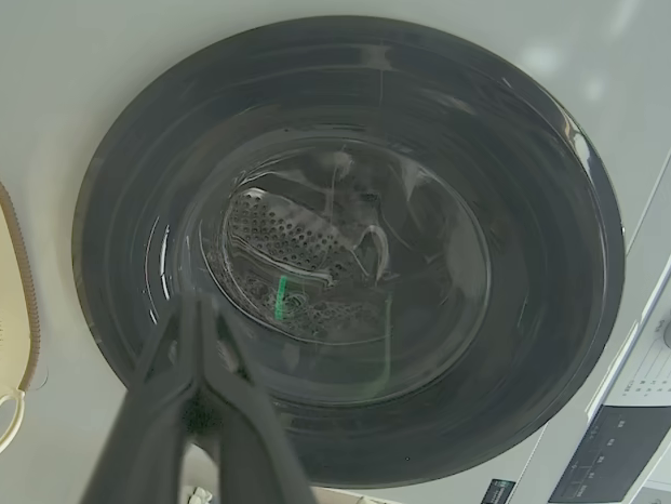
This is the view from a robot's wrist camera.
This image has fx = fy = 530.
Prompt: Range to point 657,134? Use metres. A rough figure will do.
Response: Roughly 0.45 metres

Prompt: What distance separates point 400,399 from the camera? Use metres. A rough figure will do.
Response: Roughly 0.56 metres

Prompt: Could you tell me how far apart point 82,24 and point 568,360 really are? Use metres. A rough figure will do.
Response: Roughly 0.49 metres

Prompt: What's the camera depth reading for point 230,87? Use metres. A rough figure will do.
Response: Roughly 0.40 metres

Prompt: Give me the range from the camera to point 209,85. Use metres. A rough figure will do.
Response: Roughly 0.40 metres

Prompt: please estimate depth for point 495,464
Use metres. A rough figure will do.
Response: Roughly 0.63 metres

